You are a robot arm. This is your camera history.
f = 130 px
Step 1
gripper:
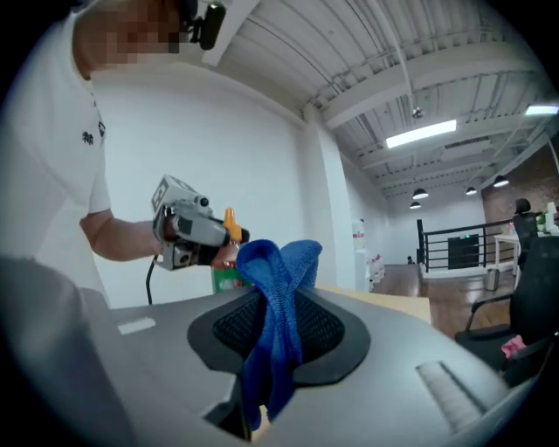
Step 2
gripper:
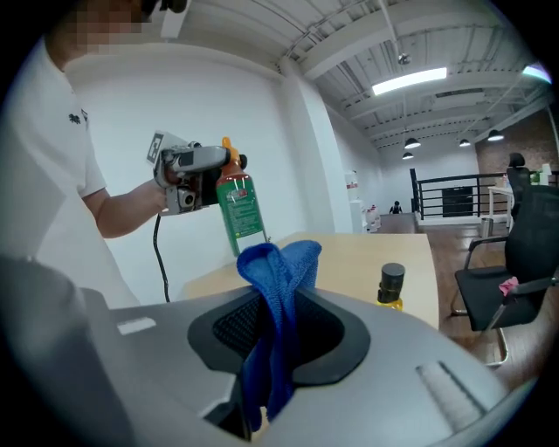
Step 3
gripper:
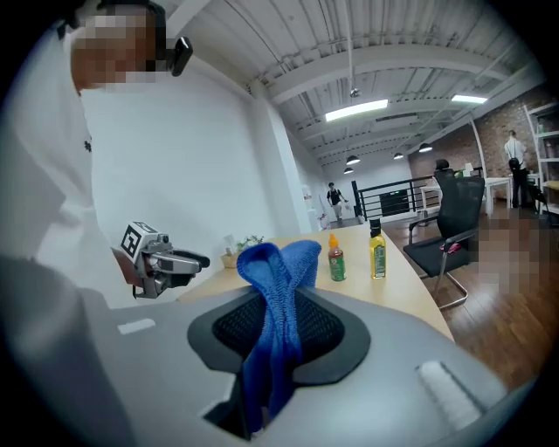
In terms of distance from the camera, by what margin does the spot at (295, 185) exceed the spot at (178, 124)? 1.05 metres
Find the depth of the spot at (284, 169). 1.47 metres
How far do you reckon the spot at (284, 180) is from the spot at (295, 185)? 0.26 metres
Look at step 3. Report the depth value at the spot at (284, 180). 1.50 metres
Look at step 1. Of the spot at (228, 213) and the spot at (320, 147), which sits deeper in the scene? The spot at (320, 147)
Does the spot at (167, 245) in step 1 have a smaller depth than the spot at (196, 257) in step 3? Yes
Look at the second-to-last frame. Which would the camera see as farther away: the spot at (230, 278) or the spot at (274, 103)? The spot at (274, 103)
